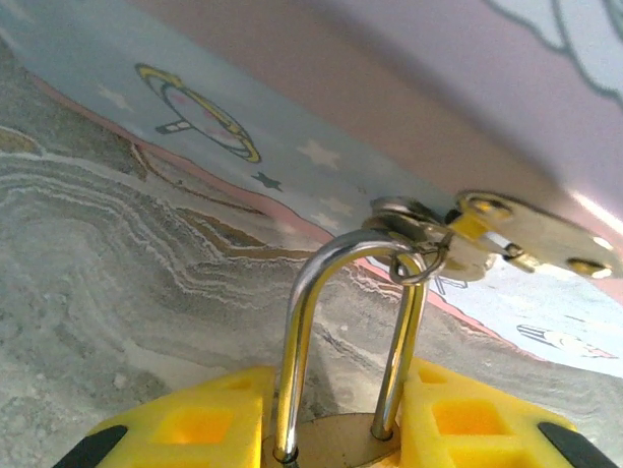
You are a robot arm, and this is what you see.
<question>i need the depth for the padlock near <337, 452>
(Unit: centimetres)
(Use "missing" if it's out of view.)</question>
<answer>7.6 cm.</answer>
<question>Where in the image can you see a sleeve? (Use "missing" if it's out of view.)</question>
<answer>missing</answer>
